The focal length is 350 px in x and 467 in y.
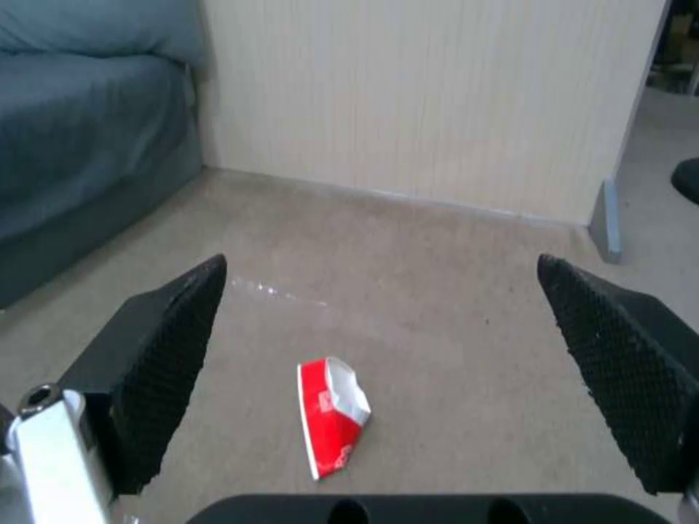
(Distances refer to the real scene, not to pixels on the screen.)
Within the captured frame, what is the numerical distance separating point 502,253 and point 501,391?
1.188 feet

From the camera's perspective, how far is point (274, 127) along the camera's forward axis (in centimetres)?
113.0

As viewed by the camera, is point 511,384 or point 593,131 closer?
point 511,384

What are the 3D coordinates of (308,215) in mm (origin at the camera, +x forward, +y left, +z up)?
(1019, 119, 100)

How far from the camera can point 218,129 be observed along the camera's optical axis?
1.198m

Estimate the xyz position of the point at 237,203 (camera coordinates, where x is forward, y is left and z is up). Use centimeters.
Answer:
(106.6, 34.0, 13.2)

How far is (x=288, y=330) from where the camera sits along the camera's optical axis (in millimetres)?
700

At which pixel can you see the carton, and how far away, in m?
(331, 415), 0.532 m

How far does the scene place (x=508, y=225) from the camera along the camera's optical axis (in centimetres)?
98.1

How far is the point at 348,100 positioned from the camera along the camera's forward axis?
1021 mm

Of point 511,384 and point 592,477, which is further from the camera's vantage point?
point 511,384

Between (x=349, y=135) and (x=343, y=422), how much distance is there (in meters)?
0.710

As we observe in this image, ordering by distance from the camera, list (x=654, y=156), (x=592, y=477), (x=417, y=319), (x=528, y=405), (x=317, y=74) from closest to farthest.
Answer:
(x=592, y=477), (x=528, y=405), (x=417, y=319), (x=317, y=74), (x=654, y=156)

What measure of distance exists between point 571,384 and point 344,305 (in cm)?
43.0

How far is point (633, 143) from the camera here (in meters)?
1.464

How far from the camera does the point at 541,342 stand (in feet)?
2.208

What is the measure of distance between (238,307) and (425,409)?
0.411m

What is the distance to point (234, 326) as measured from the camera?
70.6 cm
